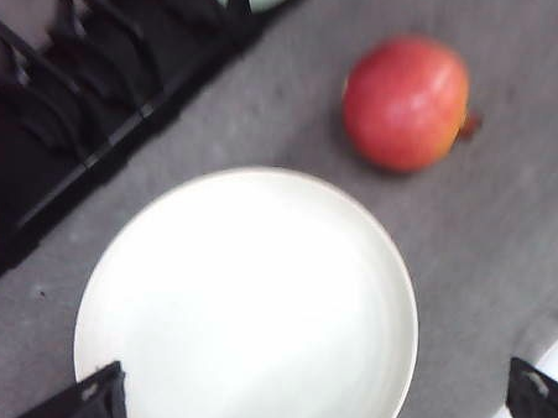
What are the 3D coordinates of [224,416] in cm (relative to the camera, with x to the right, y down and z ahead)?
(-3.3, 12.4, 33.3)

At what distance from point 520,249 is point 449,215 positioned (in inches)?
1.98

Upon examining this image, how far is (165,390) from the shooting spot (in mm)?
343

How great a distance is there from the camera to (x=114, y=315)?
1.174 feet

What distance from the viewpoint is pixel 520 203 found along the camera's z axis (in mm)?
374

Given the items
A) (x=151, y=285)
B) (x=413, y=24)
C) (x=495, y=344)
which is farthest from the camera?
(x=413, y=24)

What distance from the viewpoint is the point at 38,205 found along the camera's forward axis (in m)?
0.389

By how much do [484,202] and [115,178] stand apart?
0.261 metres

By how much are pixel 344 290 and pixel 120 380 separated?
247 mm

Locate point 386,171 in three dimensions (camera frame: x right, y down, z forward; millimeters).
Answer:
(76, -27, 395)

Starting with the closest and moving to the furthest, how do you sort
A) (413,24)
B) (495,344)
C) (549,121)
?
(495,344), (549,121), (413,24)

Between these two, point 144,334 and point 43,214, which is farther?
point 43,214

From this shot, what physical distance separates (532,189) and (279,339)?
0.657 feet

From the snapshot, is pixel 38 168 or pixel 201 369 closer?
pixel 201 369

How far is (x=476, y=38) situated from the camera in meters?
0.432

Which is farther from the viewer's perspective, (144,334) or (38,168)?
(38,168)

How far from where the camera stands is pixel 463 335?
342mm

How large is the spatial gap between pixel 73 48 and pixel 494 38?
31.8cm

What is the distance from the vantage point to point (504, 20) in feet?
1.431

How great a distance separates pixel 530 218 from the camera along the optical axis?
368 mm

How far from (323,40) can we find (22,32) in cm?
24.4

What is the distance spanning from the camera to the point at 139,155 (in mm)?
423

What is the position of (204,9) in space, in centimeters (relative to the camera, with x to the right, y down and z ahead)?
(-5.6, -15.1, 44.3)
